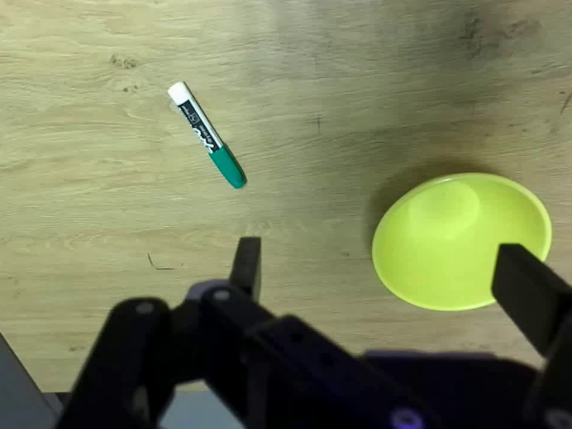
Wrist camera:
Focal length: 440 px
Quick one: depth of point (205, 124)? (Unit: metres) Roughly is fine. 0.45 m.
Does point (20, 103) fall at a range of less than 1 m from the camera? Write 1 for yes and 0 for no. 1
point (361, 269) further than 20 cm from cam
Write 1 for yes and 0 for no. 1
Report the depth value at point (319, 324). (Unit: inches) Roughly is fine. 24 in.
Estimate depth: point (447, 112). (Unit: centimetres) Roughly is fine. 43 cm.
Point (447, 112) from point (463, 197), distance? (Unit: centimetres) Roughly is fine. 10 cm.
